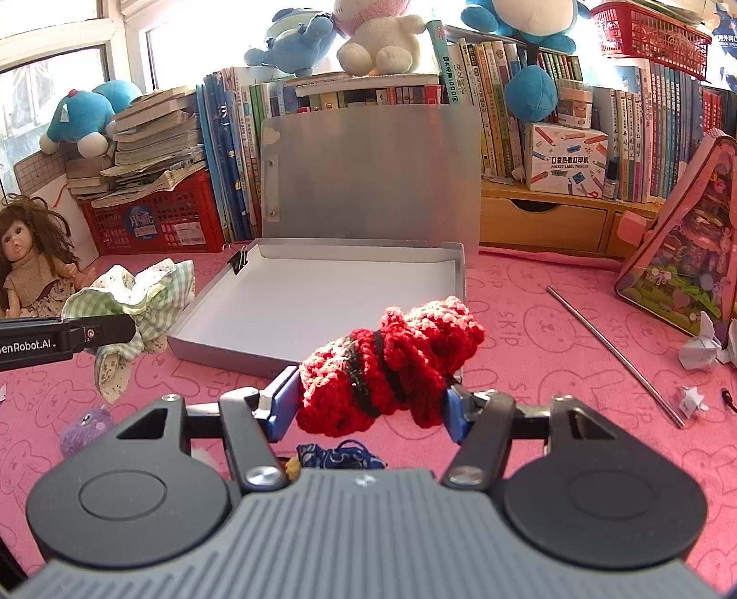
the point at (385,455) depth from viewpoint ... 0.24 m
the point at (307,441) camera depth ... 0.26 m
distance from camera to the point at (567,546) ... 0.03 m
